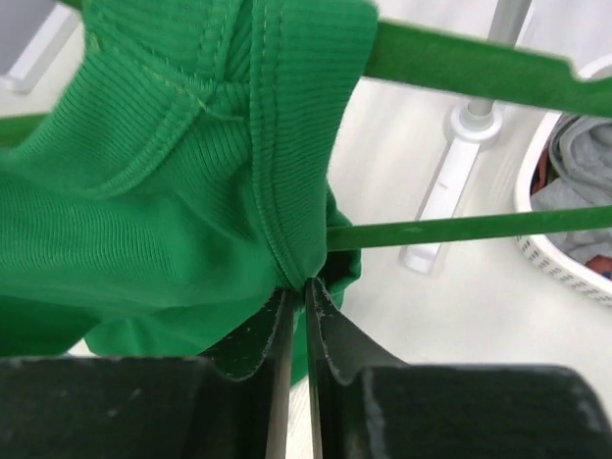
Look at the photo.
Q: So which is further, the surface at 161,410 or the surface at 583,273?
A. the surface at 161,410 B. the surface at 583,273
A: B
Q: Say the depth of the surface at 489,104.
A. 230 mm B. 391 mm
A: B
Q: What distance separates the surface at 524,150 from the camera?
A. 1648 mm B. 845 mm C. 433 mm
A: C
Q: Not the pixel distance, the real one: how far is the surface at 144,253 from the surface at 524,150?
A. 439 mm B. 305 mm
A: A
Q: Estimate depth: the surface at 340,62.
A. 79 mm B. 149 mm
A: A
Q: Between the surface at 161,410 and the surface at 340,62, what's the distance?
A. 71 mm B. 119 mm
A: A
